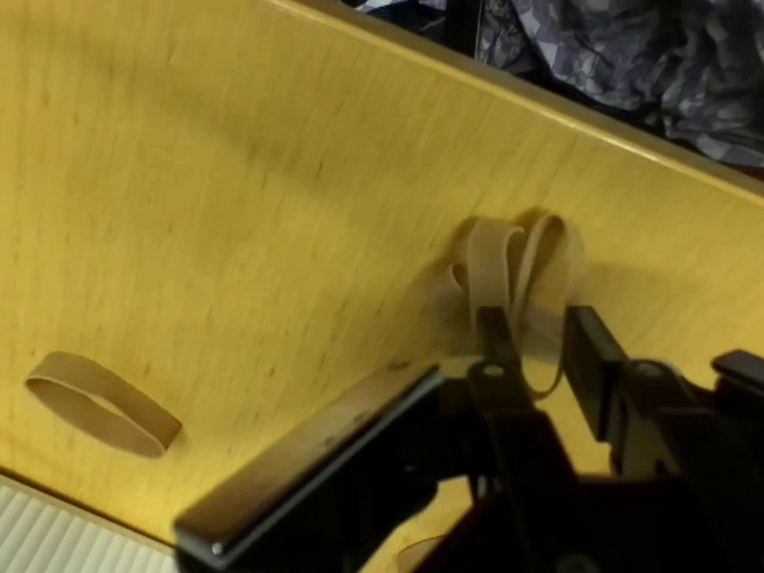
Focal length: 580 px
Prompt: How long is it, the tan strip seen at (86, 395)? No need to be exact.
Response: Approx. 5 cm

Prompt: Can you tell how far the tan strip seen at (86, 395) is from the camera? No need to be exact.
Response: Approx. 22 cm

